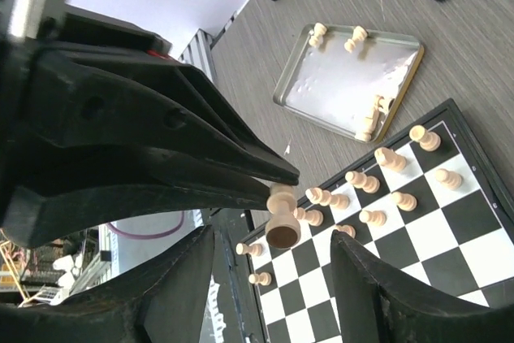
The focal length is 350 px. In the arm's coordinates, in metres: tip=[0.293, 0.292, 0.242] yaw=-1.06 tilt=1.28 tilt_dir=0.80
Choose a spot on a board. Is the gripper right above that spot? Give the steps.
Board: pixel (460, 243)
Spot straight below the gripper: (289, 239)
Gap right in the image ≈ 0.014 m
Gap up in the image ≈ 0.017 m
Image right, in the arm's axes = (cos(yaw), sin(yaw)) = (cos(-1.06), sin(-1.06)) = (0.489, -0.872)
Image up, in the arm's axes = (-sin(yaw), cos(yaw)) = (0.872, 0.489)
Move = gap right × image right + gap up × image up = 0.014 × (0.489, -0.872) + 0.017 × (0.872, 0.489) = (0.022, -0.004) m
New position = tip + move = (0.293, 0.292) + (0.022, -0.004) = (0.315, 0.288) m
Distance to move = √(0.022² + (-0.004)²) = 0.022 m
Lined up (within 0.02 m)? 0.022 ≥ 0.02, so no
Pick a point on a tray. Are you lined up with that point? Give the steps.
Tray: pixel (331, 80)
Spot straight below the gripper: (289, 239)
Gap right in the image ≈ -0.116 m, ignoring height (the point only appears right of the landing spot because of the viewpoint)
Gap up in the image ≈ 0.241 m
Image right, in the arm's axes = (cos(yaw), sin(yaw)) = (cos(-1.06), sin(-1.06)) = (0.489, -0.872)
Image up, in the arm's axes = (-sin(yaw), cos(yaw)) = (0.872, 0.489)
Move = gap right × image right + gap up × image up = -0.116 × (0.489, -0.872) + 0.241 × (0.872, 0.489) = (0.153, 0.219) m
New position = tip + move = (0.293, 0.292) + (0.153, 0.219) = (0.446, 0.511) m
Distance to move = √(0.153² + 0.219²) = 0.267 m
Lined up (within 0.02 m)? 0.267 ≥ 0.02, so no
